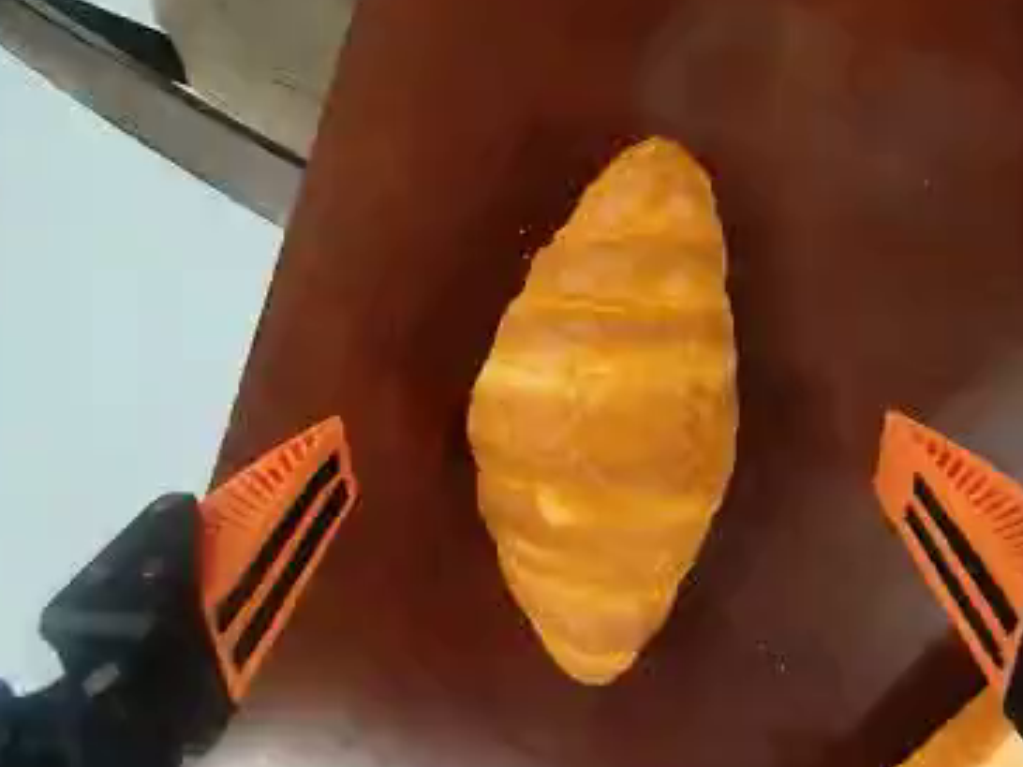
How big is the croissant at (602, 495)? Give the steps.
Actual size ≈ 13.2 cm
Edge pixels: (602, 172), (602, 681)
Size in the image = 681 - 172 = 509 px
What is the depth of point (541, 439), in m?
0.155
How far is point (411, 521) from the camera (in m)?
0.202
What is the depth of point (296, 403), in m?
0.198
